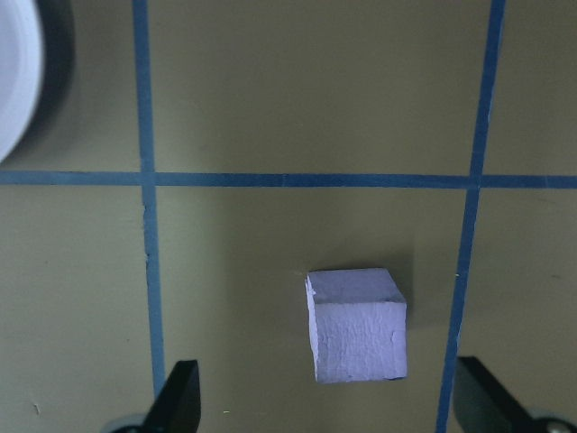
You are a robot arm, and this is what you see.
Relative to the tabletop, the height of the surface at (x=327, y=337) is 0.06 m.
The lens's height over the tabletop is 0.30 m.
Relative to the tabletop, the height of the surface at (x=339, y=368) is 0.07 m.
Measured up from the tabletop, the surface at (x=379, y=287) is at 0.04 m.
